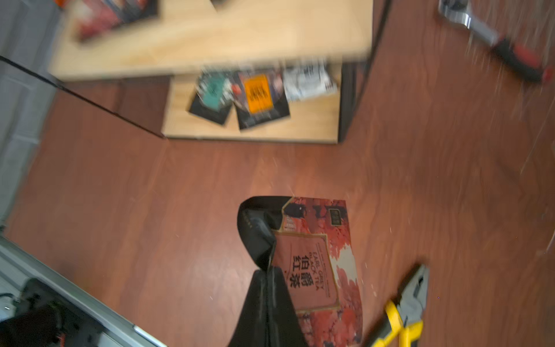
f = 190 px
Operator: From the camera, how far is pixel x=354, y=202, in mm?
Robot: About 266 mm from the camera.
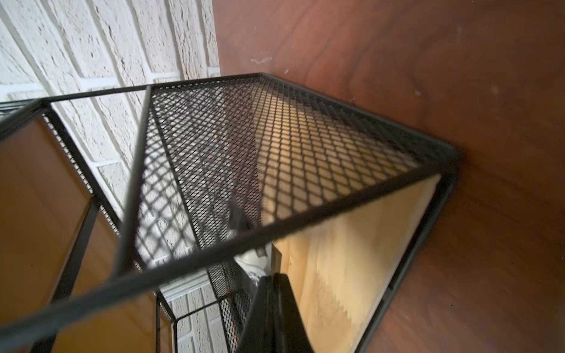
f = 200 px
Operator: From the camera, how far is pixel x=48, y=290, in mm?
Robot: About 100 mm from the camera.
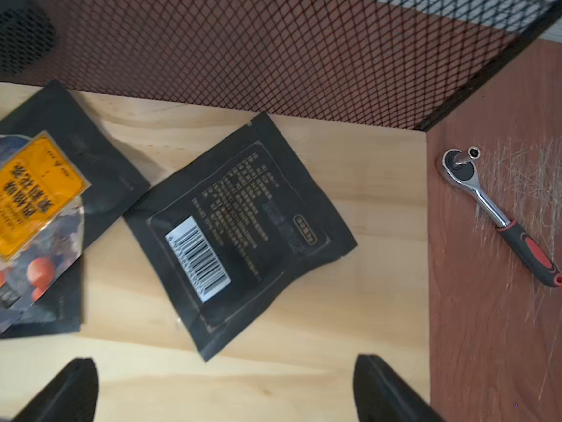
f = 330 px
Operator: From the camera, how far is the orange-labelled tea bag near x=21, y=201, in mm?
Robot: About 139 mm from the camera.
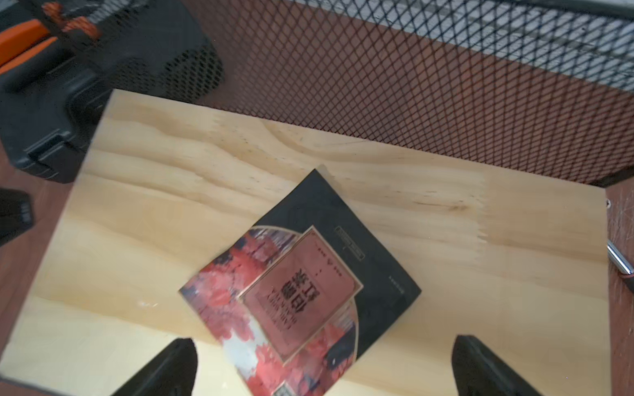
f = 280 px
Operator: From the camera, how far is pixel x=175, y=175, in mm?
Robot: About 156 mm from the camera.
